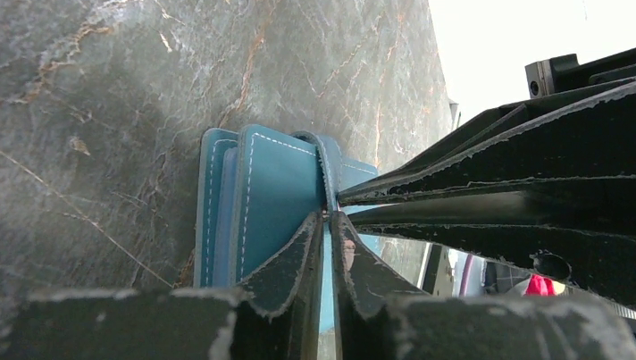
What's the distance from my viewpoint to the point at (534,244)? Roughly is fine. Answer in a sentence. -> It's about 11 cm away.
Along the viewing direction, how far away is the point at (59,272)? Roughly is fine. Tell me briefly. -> Maybe 9 cm.
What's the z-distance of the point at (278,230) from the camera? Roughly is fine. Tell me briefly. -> 14 cm from the camera.
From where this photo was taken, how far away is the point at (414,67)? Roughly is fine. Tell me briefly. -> Close to 33 cm.
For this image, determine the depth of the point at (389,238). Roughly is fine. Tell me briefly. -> Close to 27 cm.
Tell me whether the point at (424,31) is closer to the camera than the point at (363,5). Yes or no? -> no
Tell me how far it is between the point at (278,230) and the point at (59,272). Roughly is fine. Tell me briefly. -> Straight line: 6 cm.
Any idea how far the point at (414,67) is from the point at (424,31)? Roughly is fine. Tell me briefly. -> 5 cm or so.
